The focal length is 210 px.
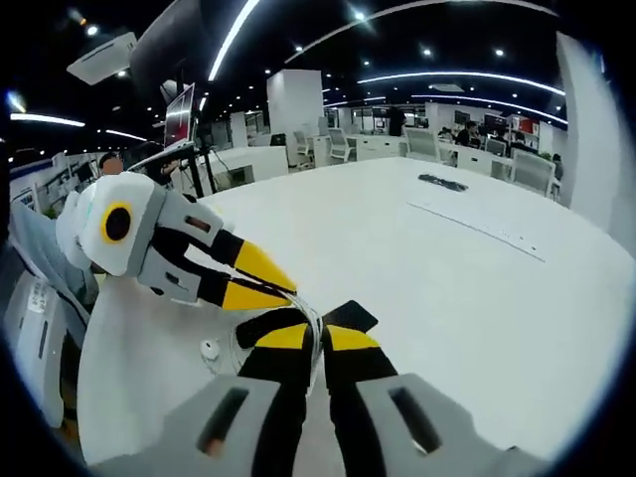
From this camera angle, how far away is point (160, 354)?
0.448 ft

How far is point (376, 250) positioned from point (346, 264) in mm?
49

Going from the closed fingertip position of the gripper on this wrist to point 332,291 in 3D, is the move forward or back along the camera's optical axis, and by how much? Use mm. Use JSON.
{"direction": "forward", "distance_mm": 82}

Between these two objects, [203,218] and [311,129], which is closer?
[203,218]

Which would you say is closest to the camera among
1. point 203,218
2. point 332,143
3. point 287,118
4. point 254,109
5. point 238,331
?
point 203,218

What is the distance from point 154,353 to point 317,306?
17.9 centimetres

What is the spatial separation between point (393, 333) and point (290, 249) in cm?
17.4

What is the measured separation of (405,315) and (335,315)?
6.6cm

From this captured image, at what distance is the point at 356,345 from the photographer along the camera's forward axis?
9.0 centimetres

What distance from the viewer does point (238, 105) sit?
4.727m

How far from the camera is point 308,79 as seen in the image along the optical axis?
3926 mm

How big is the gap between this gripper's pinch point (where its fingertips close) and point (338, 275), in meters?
0.104

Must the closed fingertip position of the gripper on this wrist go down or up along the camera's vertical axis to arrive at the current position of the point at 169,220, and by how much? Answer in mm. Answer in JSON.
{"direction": "up", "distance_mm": 68}

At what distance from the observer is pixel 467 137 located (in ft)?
10.538

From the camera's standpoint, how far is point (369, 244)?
0.916 ft

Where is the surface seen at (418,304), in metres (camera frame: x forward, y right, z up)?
(0.180, 0.099, -0.066)

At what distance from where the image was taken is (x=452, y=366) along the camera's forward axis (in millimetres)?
115

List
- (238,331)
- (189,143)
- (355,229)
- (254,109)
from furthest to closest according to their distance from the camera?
(254,109)
(189,143)
(355,229)
(238,331)

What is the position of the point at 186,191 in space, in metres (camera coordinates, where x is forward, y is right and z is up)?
(1.681, -1.243, 0.431)

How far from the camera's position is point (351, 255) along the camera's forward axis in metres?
0.262

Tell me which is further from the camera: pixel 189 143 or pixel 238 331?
pixel 189 143

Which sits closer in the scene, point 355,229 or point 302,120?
point 355,229

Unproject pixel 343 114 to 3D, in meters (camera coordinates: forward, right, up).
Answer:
(5.232, 0.750, 3.480)

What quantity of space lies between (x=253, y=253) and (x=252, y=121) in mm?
5971

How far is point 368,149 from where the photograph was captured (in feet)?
9.265

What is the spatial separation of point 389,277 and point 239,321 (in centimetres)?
16.3

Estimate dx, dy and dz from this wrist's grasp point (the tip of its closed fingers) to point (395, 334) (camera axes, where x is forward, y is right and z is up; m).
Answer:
(0.028, 0.055, -0.028)
